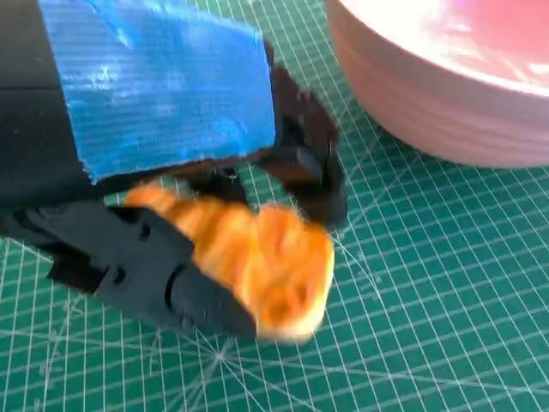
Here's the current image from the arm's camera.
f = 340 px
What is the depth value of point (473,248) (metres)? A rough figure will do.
0.18m.
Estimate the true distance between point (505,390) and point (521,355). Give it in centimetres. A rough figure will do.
2cm.
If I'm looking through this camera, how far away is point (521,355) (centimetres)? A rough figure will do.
16cm.
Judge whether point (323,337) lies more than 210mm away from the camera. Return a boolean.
False
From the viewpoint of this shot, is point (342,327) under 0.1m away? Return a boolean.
False
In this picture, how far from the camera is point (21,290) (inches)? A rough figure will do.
7in.
